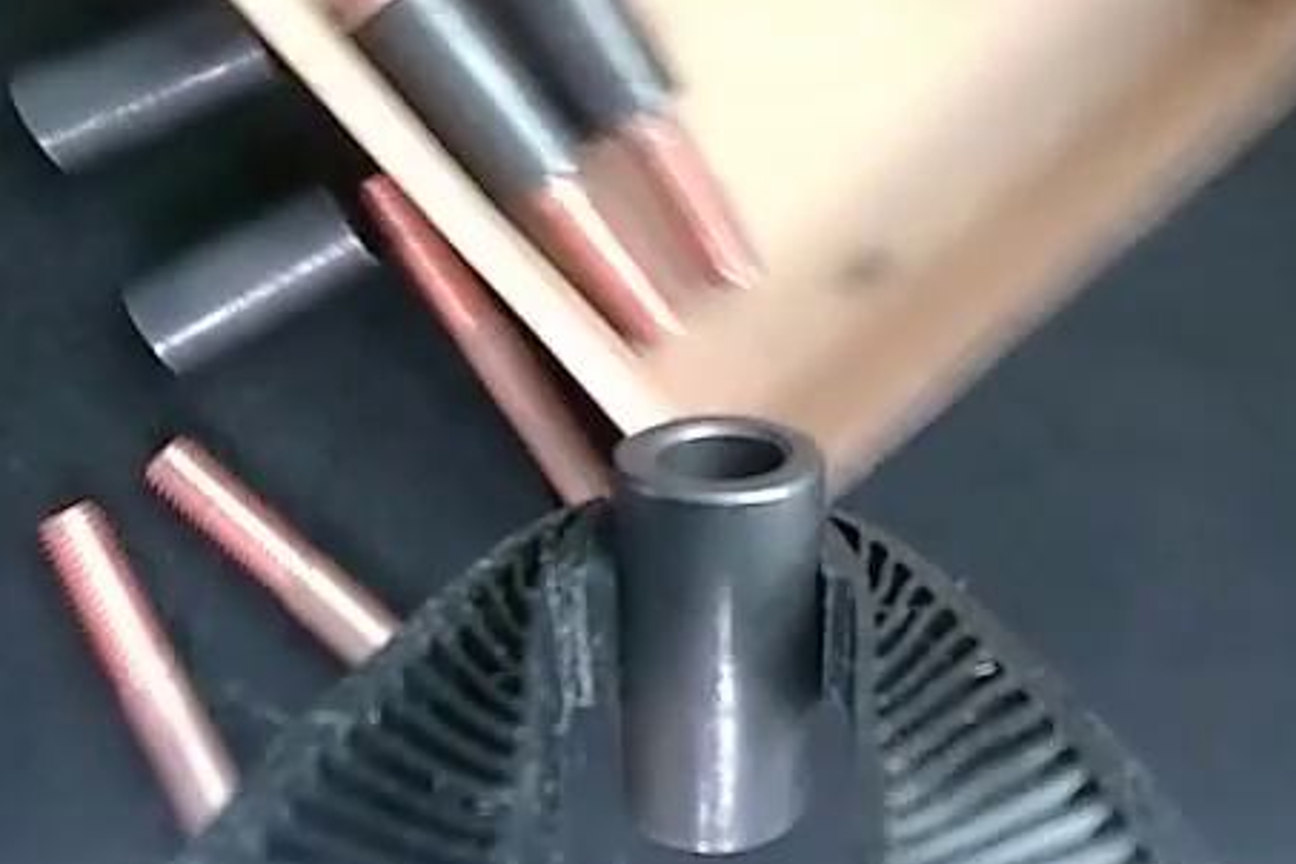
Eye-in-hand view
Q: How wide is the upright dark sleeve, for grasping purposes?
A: 1.9 cm.
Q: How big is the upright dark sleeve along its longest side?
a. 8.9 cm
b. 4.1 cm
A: b.
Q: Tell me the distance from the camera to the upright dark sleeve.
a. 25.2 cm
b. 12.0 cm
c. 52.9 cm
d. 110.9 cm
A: b.
